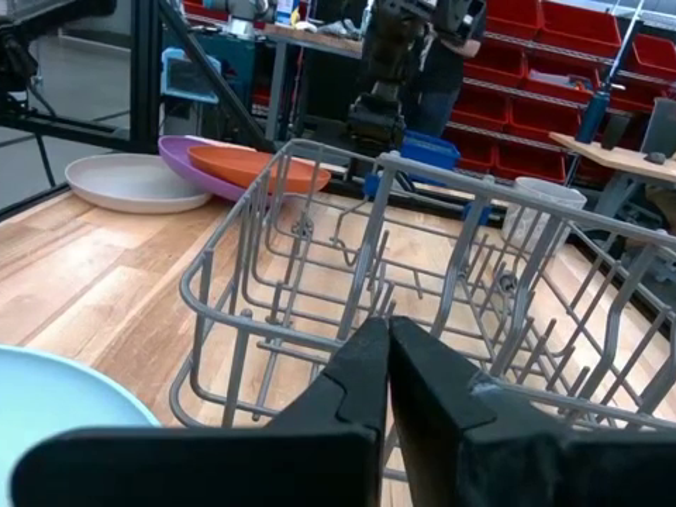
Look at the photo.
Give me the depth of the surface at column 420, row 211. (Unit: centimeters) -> 74.8 cm
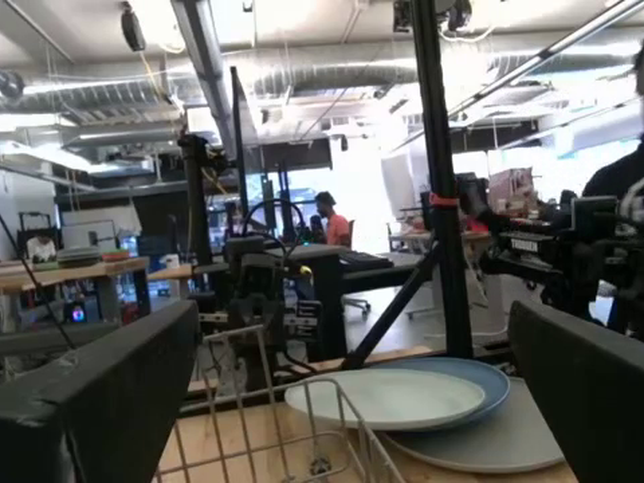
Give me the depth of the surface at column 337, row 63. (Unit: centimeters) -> 447.1 cm
